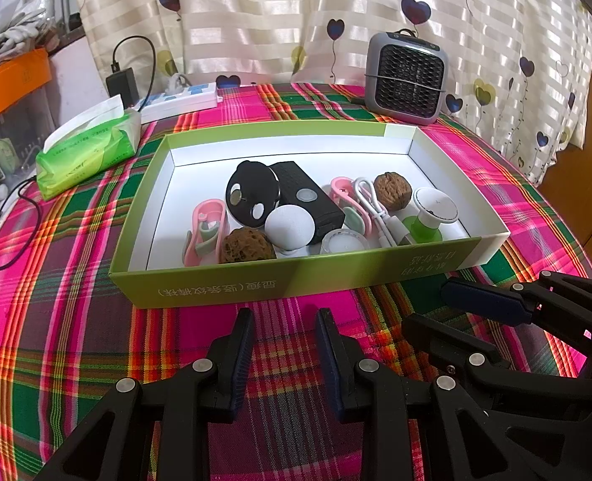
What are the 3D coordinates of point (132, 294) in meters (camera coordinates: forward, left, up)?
(0.112, 0.084, -0.027)

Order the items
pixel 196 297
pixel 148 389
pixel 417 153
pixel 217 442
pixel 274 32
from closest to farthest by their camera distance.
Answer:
pixel 148 389 → pixel 217 442 → pixel 196 297 → pixel 417 153 → pixel 274 32

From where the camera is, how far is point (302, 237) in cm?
13.3

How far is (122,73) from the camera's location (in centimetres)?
26.2

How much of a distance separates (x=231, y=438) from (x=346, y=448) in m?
0.05

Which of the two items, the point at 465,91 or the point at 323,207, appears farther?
the point at 465,91

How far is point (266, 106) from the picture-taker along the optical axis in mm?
336

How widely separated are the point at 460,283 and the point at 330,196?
10.2 cm

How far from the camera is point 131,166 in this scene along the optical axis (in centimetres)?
22.4

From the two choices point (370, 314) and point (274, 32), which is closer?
point (370, 314)

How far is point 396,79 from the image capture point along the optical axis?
0.28 meters

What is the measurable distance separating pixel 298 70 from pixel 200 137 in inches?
13.22

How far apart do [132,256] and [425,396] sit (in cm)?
15.3

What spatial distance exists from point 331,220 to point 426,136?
151 millimetres

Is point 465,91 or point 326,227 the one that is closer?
point 326,227

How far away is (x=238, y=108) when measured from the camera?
1.082 feet

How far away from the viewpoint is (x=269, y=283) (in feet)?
0.40

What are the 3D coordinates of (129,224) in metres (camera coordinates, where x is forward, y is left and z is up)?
(0.126, 0.095, 0.010)

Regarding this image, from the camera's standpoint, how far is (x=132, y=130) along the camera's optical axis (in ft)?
0.72

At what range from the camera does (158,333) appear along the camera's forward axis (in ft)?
0.38

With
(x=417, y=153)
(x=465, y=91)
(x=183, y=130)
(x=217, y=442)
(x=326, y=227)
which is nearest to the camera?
(x=217, y=442)

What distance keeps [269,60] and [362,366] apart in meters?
0.49

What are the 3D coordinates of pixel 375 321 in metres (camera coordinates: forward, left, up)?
(0.129, -0.043, -0.043)
